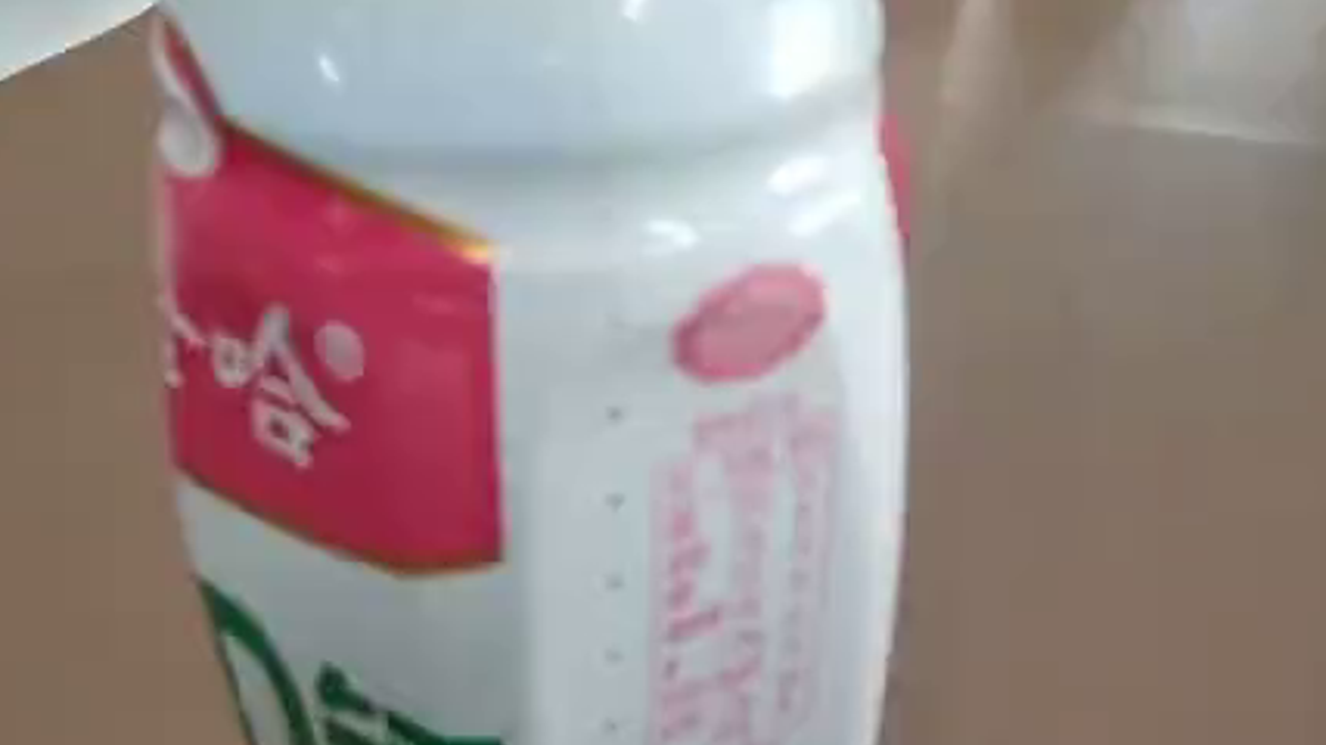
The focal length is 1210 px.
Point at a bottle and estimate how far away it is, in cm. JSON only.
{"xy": [532, 296], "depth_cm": 6.6}
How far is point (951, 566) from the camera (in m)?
0.282
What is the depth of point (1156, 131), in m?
0.499
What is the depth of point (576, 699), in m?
0.079
